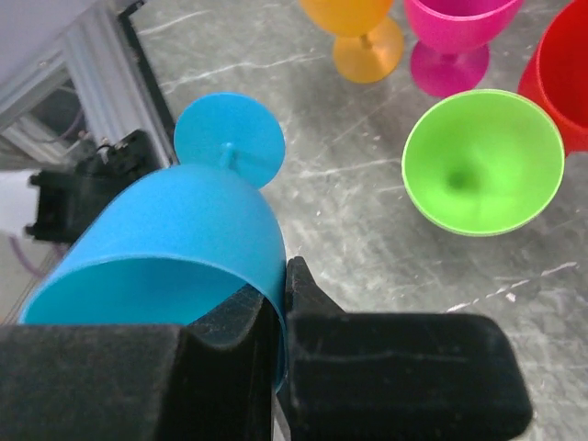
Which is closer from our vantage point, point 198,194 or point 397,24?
point 198,194

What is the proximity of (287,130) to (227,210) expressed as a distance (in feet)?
1.021

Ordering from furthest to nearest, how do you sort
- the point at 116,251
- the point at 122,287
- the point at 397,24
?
the point at 397,24 → the point at 122,287 → the point at 116,251

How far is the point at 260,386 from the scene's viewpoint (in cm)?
6.7

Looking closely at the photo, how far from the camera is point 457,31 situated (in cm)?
22.1

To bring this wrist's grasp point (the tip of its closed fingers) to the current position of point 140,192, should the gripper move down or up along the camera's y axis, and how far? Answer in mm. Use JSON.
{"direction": "up", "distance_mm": 25}

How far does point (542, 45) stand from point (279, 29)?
293 millimetres

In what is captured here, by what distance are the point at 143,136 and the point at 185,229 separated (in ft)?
1.362

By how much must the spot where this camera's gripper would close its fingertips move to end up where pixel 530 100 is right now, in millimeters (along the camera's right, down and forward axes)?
(139, -86, 61)

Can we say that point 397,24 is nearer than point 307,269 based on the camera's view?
No

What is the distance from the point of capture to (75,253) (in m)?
0.100

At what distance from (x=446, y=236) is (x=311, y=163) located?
0.162m

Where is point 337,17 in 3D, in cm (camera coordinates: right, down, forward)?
(2.6, -14.2, 25.4)

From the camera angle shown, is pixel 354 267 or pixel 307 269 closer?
pixel 307 269

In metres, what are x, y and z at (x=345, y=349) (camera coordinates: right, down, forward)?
(0.004, 0.012, 0.032)

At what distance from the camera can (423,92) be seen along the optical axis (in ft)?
1.209

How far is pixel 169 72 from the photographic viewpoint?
0.462m

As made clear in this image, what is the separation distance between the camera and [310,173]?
40.6cm

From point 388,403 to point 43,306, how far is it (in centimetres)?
11.4

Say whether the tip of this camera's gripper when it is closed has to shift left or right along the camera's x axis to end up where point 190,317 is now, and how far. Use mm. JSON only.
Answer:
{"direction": "left", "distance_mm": 45}

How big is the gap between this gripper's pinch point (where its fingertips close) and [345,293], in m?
0.259

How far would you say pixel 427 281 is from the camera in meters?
0.369

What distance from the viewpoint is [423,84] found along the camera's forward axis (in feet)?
1.203

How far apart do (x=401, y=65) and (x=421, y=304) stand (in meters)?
0.249

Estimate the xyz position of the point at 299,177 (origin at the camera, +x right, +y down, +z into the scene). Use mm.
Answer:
(-2, -45, 410)

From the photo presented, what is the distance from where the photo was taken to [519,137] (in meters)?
0.224

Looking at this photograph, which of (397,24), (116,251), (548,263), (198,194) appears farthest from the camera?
(397,24)
